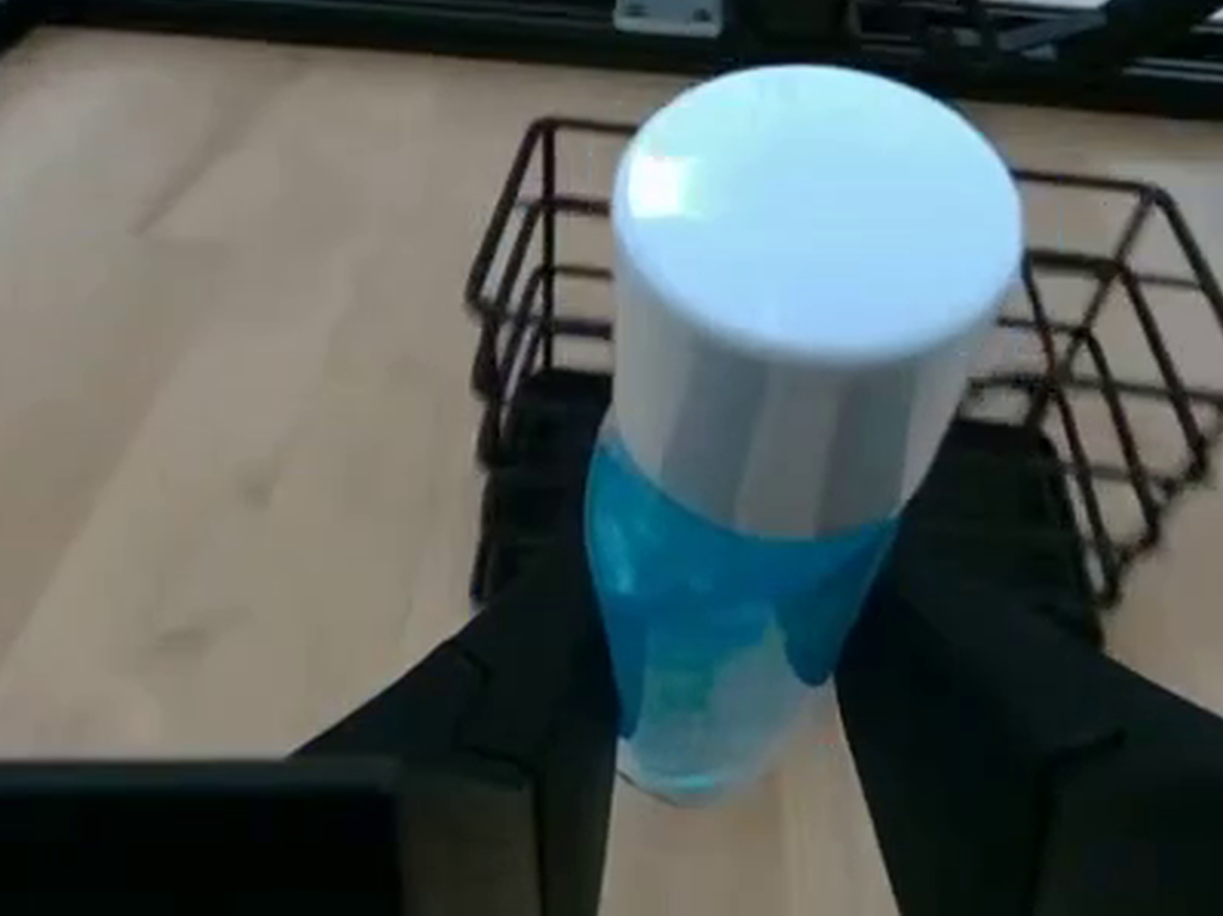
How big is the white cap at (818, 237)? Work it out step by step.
Actual size ≈ 2.9 cm
Edge pixels: (818, 68), (818, 531)
Apparent size = 531 - 68 = 463 px
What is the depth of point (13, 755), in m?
0.223
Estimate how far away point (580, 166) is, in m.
0.405
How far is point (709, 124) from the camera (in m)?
0.060
